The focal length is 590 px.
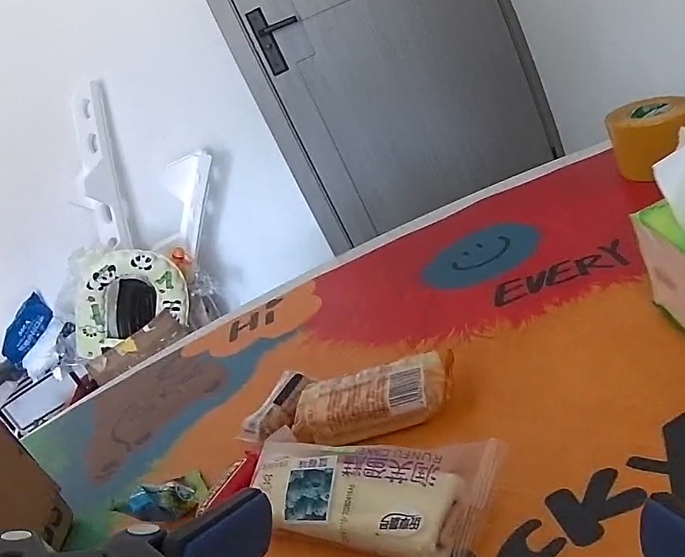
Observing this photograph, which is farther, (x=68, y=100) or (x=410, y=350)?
(x=68, y=100)

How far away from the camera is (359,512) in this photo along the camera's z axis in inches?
9.04

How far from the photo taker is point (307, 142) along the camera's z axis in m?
1.88

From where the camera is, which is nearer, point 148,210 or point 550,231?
point 550,231

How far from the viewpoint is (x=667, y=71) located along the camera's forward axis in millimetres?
997

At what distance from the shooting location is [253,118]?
184.0 centimetres

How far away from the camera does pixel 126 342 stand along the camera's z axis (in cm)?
172.3

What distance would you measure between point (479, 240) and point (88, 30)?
1.75 m

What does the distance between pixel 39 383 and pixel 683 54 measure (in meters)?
2.19

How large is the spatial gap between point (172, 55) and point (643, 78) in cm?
137.4

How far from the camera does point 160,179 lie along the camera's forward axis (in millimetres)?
1889

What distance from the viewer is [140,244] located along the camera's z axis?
1.94 meters

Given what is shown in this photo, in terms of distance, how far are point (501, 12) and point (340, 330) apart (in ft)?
5.46

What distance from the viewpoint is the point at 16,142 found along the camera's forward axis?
1799 mm

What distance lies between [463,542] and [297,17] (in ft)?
5.88

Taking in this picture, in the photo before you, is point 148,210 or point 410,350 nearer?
point 410,350

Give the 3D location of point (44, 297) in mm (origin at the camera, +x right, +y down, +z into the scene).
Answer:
(-1126, 39, 2017)

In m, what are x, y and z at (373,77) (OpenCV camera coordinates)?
(0.081, -0.641, 1.812)

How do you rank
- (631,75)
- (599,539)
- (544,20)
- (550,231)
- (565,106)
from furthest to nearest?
(565,106) > (544,20) > (631,75) > (550,231) > (599,539)

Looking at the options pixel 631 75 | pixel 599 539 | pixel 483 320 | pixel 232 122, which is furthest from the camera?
pixel 232 122

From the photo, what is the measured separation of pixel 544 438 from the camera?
0.811ft

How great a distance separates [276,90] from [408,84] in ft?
1.37

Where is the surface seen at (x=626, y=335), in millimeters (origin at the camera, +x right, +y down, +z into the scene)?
(146, 28, 279)
